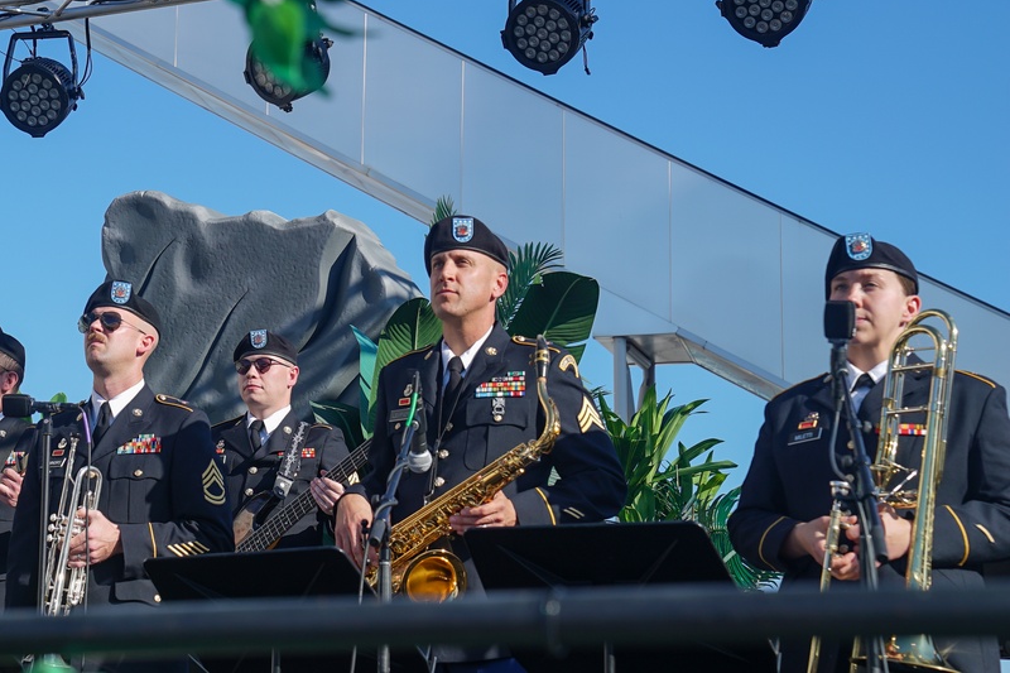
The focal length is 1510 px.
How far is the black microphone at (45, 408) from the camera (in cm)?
537.7
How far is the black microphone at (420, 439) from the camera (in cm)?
481.6
